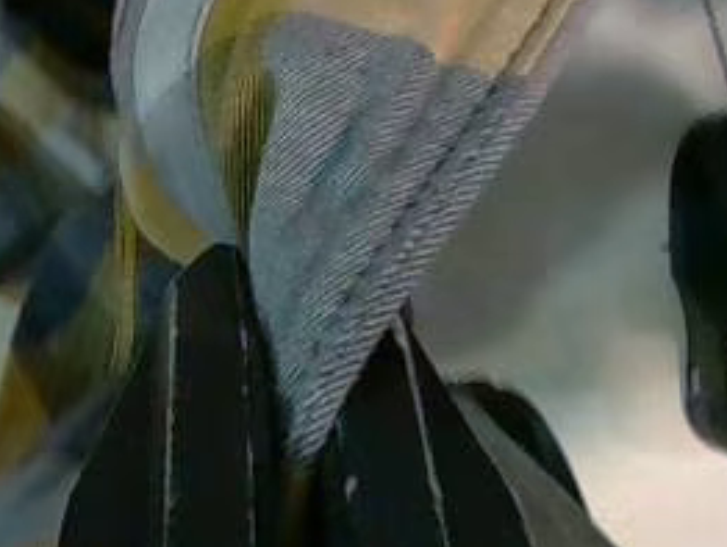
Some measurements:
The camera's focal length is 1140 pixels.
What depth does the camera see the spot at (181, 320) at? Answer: 8.1 cm.
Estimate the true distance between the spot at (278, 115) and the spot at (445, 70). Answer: 1.5 cm.
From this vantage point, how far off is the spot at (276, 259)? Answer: 8.2 cm.
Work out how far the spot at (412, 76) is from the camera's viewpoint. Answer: 8.0 cm.
